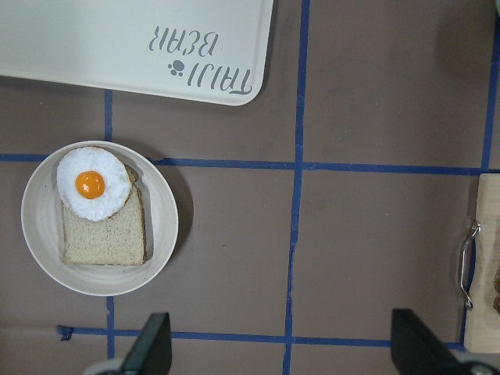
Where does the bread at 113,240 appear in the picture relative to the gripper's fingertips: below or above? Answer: In the picture, the bread at 113,240 is above the gripper's fingertips.
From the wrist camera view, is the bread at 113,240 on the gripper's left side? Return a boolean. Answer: True
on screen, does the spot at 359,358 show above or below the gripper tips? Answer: In the image, the spot at 359,358 is below the gripper tips.
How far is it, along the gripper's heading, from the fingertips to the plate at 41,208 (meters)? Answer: Along the gripper's pointing direction, the plate at 41,208 lies ahead of the fingertips by 0.307 m.
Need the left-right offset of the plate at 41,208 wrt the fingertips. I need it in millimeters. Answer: The sideways correction needed to align the end effector with the plate at 41,208 is 284 mm left.
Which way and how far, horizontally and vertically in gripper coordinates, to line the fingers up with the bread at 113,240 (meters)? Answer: Aligning the claw with the bread at 113,240 in the end effector's frame takes 0.189 m left and 0.043 m down.
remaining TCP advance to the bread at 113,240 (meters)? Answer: For the fingertips to be even with the bread at 113,240, the arm must advance 0.300 m.
